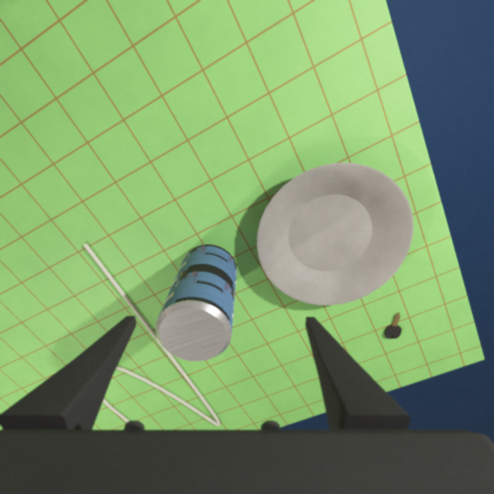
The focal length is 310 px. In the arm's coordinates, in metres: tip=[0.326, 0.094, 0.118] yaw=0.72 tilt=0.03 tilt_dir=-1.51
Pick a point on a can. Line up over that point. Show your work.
Can: pixel (199, 305)
Spot straight below the gripper: (238, 193)
Offset right in the picture ≈ -0.027 m
Offset up in the picture ≈ -0.063 m
Picture right, in the arm's axes = (cos(yaw), sin(yaw)) = (cos(0.72), sin(0.72)) = (0.752, 0.659)
Picture up, in the arm's axes = (-sin(yaw), cos(yaw)) = (-0.659, 0.752)
Move = offset right × picture right + offset up × picture up = -0.027 × (0.752, 0.659) + (-0.063) × (-0.659, 0.752) = (0.021, -0.065) m
Goal = tip + move = (0.326, 0.094) + (0.021, -0.065) = (0.347, 0.029) m
Distance to move = √(0.021² + (-0.065)²) = 0.068 m
Lined up already (within 0.02 m)? 0.068 ≥ 0.02, so no
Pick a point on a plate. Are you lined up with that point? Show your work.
Plate: pixel (334, 234)
Spot straight below the gripper: (238, 193)
Offset right in the picture ≈ 0.110 m
Offset up in the picture ≈ -0.046 m
Picture right, in the arm's axes = (cos(yaw), sin(yaw)) = (cos(0.72), sin(0.72)) = (0.752, 0.659)
Picture up, in the arm's axes = (-sin(yaw), cos(yaw)) = (-0.659, 0.752)
Move = offset right × picture right + offset up × picture up = 0.110 × (0.752, 0.659) + (-0.046) × (-0.659, 0.752) = (0.113, 0.038) m
Goal = tip + move = (0.326, 0.094) + (0.113, 0.038) = (0.439, 0.132) m
Distance to move = √(0.113² + 0.038²) = 0.119 m
Lined up (within 0.02 m)? 0.119 ≥ 0.02, so no
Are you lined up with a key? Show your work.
Key: pixel (393, 328)
Spot straight below the gripper: (238, 193)
Offset right in the picture ≈ 0.205 m
Offset up in the picture ≈ -0.179 m
Picture right, in the arm's axes = (cos(yaw), sin(yaw)) = (cos(0.72), sin(0.72)) = (0.752, 0.659)
Picture up, in the arm's axes = (-sin(yaw), cos(yaw)) = (-0.659, 0.752)
Move = offset right × picture right + offset up × picture up = 0.205 × (0.752, 0.659) + (-0.179) × (-0.659, 0.752) = (0.272, 0.000) m
Goal = tip + move = (0.326, 0.094) + (0.272, 0.000) = (0.598, 0.094) m
Distance to move = √(0.272² + 0.000²) = 0.272 m
Lined up (within 0.02 m)? 0.272 ≥ 0.02, so no
